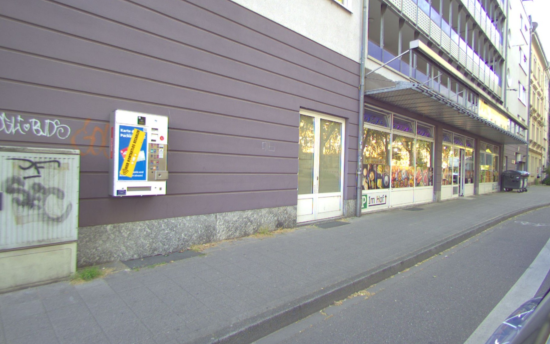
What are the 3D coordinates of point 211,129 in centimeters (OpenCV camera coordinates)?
(-103, -66, 500)

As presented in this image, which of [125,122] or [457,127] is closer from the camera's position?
[125,122]

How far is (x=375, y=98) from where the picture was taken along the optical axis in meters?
8.83

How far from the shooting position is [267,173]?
19.4ft

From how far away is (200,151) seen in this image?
4.87 meters

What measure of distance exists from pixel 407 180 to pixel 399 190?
2.34ft

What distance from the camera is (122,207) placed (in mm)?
4019

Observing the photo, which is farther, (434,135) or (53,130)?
(434,135)

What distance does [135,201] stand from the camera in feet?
13.6

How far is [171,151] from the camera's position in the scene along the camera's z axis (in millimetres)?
4503

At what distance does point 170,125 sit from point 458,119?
39.6 feet

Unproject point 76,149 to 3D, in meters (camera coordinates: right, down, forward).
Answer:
(-2.33, -0.25, 3.57)

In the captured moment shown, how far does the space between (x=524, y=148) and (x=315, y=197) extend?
95.1 ft

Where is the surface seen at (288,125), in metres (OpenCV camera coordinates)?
(0.26, -0.90, 6.31)

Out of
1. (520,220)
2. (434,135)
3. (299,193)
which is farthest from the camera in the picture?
(434,135)

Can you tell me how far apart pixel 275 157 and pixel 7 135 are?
4.05 meters

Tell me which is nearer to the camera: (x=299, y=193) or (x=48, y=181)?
(x=48, y=181)

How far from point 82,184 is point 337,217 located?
559cm

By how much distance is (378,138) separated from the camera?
19.7 m

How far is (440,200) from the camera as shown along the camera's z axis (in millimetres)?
12888

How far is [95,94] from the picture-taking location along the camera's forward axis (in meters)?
3.77

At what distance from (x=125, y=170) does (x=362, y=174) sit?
6.05 m

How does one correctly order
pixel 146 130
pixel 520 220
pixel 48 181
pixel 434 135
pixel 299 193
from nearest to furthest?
pixel 48 181 → pixel 146 130 → pixel 299 193 → pixel 520 220 → pixel 434 135
